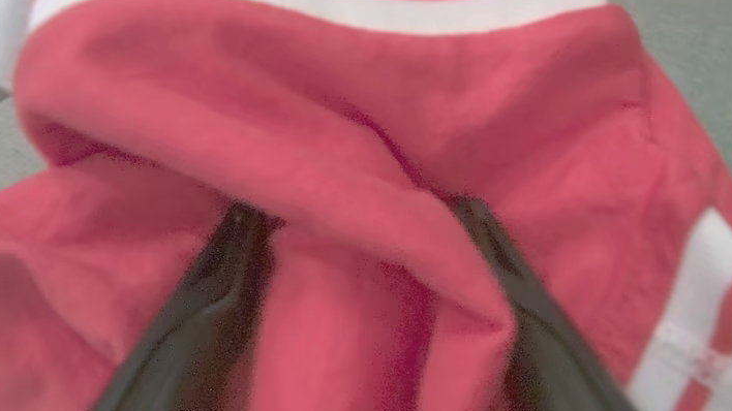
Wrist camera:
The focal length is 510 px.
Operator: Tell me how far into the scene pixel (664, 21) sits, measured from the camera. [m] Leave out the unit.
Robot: 0.240
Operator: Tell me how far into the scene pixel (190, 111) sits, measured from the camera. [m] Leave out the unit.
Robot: 0.070
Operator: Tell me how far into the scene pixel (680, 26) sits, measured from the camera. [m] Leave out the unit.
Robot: 0.237
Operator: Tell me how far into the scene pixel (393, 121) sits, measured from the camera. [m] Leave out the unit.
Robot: 0.087
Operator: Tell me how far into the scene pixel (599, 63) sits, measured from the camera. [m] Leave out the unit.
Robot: 0.091
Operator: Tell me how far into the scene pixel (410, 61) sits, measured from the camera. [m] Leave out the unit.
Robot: 0.085
